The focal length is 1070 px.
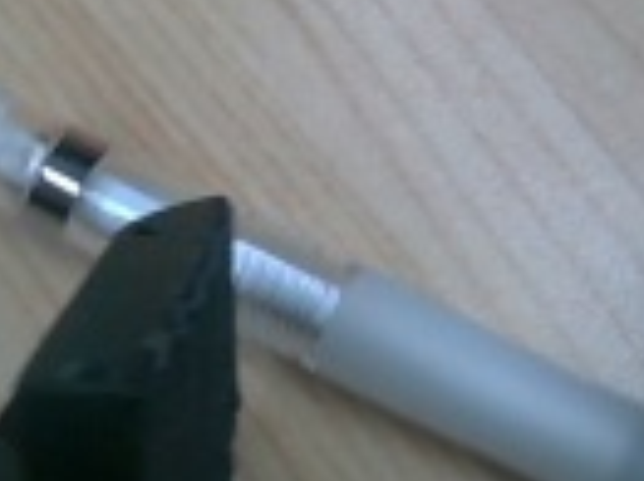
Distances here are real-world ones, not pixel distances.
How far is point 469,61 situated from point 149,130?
3.8 centimetres

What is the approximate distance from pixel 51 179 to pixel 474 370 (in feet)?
0.17

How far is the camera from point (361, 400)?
0.11 m

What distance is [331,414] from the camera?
4.41 inches

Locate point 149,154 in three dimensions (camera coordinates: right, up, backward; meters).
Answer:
(-0.020, 0.010, -0.126)

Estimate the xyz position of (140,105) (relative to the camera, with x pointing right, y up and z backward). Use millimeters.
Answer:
(-21, 16, -129)

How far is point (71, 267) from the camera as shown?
4.81 inches

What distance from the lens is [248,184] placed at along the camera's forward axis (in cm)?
12.3

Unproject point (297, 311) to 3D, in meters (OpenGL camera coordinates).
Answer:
(-0.002, -0.007, -0.110)

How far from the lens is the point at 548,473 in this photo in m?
0.10

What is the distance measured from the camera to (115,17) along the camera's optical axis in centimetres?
13.4

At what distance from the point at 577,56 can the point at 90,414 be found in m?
0.08

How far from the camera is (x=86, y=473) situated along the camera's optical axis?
0.227 feet

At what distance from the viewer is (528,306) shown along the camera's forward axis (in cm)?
11.3

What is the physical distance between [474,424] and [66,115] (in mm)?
62

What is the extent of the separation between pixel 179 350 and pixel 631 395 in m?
0.05

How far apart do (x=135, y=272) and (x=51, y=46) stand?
0.06 m

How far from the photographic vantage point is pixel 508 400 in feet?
0.34
